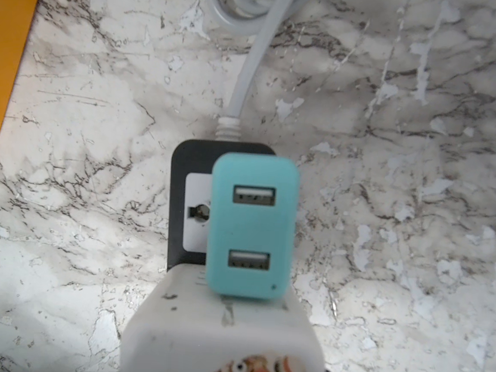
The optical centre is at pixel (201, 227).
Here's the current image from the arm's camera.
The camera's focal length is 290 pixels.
Q1. Please state where the teal plug is relative to the camera as three numbers (x, y, z) in cm, using axes x right, y down, z forward.
A1. (1.4, -1.2, 8.3)

